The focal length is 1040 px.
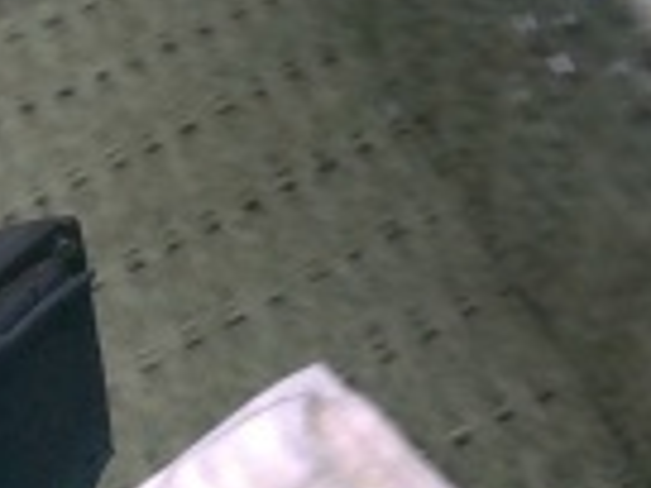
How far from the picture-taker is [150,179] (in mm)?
268

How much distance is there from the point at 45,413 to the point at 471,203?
16.8cm

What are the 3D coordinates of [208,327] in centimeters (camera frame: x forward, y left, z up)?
(24.6, 2.5, -1.9)

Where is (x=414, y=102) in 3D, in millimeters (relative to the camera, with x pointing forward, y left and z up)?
(254, -22, 34)

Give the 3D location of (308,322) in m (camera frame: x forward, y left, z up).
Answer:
(0.242, 0.003, -0.018)

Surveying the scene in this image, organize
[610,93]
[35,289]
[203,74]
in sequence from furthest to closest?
[203,74]
[610,93]
[35,289]

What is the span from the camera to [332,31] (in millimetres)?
281

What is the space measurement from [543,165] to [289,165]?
8.9 cm

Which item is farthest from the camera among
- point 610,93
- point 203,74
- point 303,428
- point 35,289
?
point 203,74

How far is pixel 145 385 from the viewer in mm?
242

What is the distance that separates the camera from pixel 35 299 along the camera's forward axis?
89 millimetres

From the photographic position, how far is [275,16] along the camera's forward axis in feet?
0.940

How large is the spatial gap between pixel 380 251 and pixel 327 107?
0.144 ft

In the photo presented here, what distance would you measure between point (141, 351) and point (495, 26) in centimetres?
11.4

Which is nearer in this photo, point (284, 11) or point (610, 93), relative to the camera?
point (610, 93)

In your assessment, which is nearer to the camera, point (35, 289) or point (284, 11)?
point (35, 289)

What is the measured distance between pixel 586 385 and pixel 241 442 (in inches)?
2.96

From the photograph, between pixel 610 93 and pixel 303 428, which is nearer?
pixel 610 93

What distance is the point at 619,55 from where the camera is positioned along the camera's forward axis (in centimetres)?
14.0

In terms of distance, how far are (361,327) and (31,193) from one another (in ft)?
0.295

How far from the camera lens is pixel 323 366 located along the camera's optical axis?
0.229 meters

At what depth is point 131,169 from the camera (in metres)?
0.270

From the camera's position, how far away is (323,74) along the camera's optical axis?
10.83 inches
